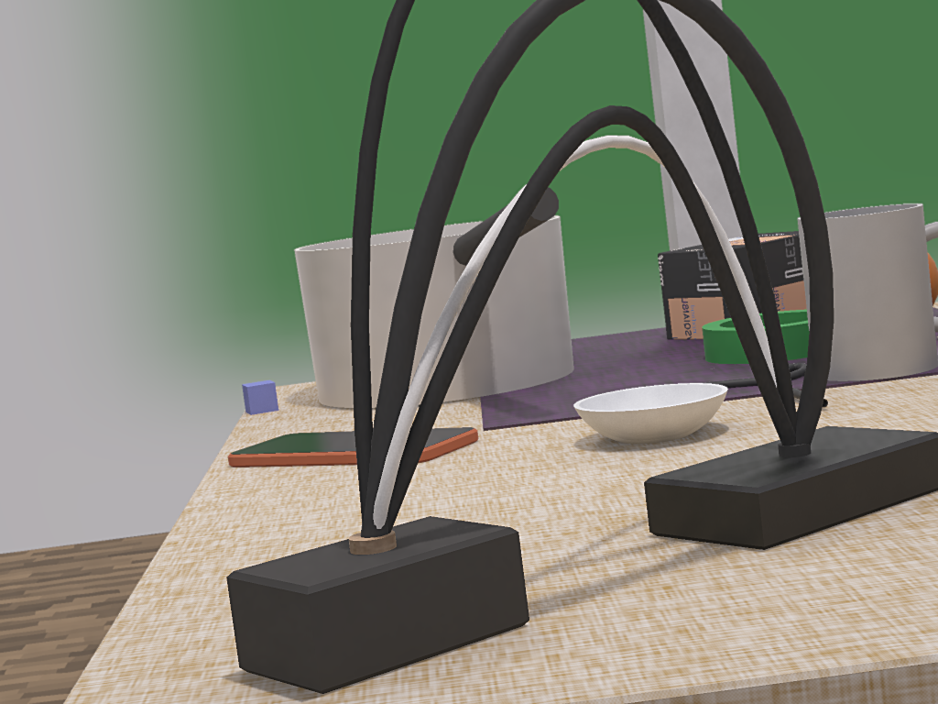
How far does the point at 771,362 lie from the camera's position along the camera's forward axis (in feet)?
2.617

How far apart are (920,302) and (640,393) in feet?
0.654

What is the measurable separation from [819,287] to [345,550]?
0.807ft

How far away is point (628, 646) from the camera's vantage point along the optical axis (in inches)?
24.18

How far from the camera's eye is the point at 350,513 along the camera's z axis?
910mm

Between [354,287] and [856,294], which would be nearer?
[354,287]

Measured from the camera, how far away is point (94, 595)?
16.689ft

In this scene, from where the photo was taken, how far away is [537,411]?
1.166 meters

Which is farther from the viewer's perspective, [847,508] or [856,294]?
[856,294]

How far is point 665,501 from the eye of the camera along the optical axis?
30.10 inches

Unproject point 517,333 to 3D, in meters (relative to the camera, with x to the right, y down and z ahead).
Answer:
(0.034, -0.013, 1.275)

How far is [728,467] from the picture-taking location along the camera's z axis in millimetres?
771

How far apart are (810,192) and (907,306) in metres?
0.392

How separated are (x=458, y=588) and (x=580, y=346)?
866 mm

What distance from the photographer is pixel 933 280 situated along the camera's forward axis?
1.346 meters

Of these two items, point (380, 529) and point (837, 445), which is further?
point (837, 445)

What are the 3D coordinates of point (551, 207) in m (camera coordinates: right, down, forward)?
(0.050, -0.088, 1.094)
